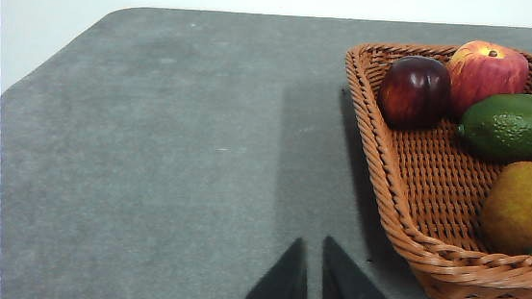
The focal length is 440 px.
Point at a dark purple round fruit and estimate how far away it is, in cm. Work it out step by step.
Pixel: (416, 87)
Edges: (378, 92), (449, 92)
Size in the image = 449 - 378 = 71 px
Physical size ≈ 6.1 cm
Depth = focal length * physical size / size in the image = 440 * 6.1 / 71 = 37.8 cm
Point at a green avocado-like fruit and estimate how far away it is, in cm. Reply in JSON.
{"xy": [505, 126], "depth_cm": 33.3}
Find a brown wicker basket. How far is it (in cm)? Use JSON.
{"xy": [430, 186], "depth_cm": 32.8}
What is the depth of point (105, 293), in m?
0.24
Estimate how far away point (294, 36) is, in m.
0.63
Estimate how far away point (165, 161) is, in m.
0.35
